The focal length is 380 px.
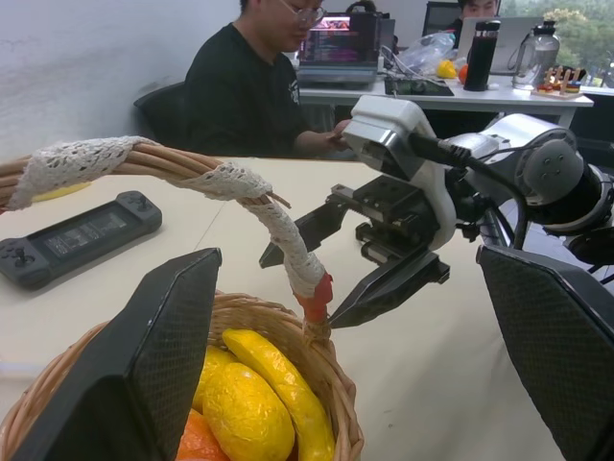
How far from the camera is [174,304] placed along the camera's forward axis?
70mm

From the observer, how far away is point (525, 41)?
46.71 inches

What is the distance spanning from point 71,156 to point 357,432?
0.199 metres

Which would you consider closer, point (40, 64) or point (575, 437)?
point (575, 437)

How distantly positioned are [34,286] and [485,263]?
0.496m

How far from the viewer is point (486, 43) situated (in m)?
1.170

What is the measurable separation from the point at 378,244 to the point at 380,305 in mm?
54

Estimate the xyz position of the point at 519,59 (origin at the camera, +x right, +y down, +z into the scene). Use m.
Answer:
(0.698, -0.565, 1.222)

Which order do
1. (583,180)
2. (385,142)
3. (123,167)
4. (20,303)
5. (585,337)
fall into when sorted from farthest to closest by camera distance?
(20,303), (583,180), (385,142), (123,167), (585,337)

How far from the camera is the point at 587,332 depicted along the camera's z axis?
63 millimetres

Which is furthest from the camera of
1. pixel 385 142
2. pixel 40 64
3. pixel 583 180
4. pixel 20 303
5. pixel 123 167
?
pixel 40 64

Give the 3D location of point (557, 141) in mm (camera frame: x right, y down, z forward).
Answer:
(183, -65, 272)

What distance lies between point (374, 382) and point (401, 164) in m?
0.204

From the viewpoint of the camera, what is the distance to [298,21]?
0.912 m

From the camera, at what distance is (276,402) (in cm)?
24.0

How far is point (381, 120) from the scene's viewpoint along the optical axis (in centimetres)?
21.3

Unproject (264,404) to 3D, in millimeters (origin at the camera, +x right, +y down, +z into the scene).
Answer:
(-26, 108, 235)

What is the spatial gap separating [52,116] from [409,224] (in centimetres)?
78.7

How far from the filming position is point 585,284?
0.227ft

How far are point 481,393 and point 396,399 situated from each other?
74mm

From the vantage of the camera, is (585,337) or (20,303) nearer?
(585,337)

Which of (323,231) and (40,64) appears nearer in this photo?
(323,231)

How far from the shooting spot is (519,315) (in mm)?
83
